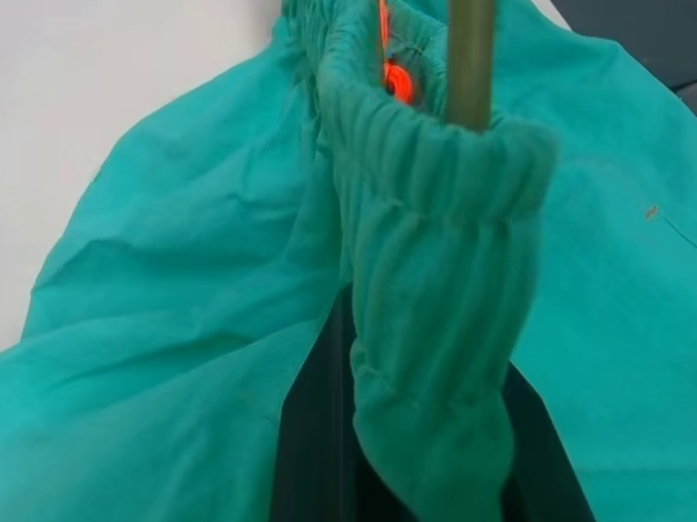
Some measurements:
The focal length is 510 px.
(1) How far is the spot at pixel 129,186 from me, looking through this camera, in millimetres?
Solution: 163
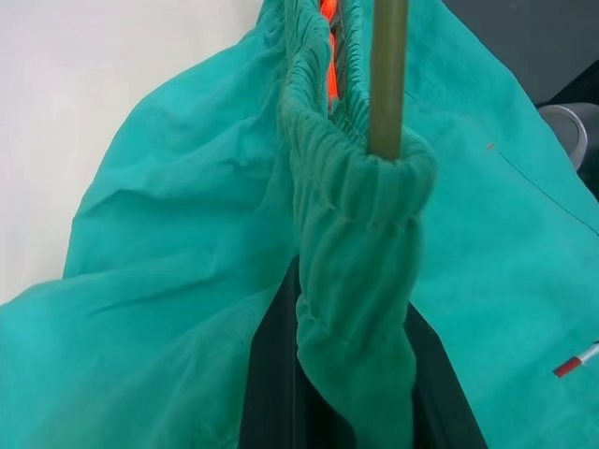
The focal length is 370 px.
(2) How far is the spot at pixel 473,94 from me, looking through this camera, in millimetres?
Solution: 139
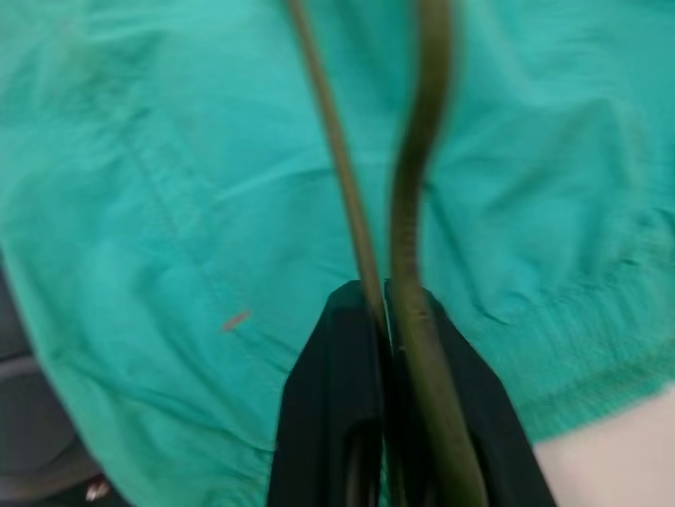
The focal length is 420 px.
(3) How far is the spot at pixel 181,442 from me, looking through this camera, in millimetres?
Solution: 127
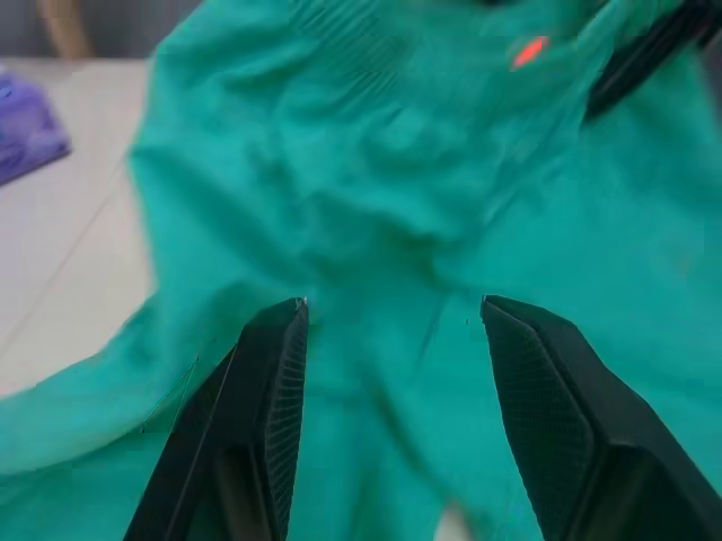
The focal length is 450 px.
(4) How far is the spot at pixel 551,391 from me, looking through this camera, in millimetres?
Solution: 69
